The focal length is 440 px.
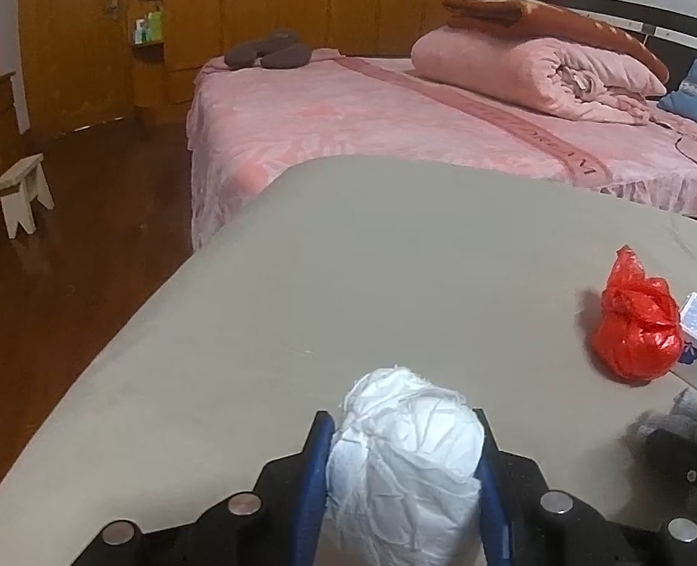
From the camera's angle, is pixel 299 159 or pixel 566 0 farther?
pixel 566 0

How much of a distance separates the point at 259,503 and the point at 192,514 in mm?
101

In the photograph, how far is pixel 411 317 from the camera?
25.3 centimetres

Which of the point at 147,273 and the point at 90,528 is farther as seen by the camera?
the point at 147,273

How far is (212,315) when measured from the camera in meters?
0.252

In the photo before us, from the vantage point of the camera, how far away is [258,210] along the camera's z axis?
14.32 inches

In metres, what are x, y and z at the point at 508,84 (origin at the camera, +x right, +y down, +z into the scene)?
(0.419, -0.552, 1.034)

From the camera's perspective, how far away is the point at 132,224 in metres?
1.559

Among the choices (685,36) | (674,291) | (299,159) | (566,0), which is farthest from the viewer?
(566,0)

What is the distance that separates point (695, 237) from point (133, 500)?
53.2 cm

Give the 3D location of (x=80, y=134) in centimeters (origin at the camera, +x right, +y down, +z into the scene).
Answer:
(-216.2, -120.2, 282.7)

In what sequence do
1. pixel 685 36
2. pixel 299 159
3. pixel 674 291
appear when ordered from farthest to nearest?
pixel 685 36 > pixel 299 159 > pixel 674 291

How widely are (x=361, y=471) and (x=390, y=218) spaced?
0.280m

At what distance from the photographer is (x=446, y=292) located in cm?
27.4

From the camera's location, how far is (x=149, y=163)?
6.958 feet

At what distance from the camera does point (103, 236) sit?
148.4 cm

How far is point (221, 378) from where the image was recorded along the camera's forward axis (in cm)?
21.1

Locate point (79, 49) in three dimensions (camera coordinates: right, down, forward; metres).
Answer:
(-2.176, -1.853, 2.559)

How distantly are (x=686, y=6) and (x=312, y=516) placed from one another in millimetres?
2469

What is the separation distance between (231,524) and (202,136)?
1076 millimetres

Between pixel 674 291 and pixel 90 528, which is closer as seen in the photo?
pixel 90 528

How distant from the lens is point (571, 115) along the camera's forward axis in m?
0.997

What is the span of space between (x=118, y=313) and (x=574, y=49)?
1.482 meters
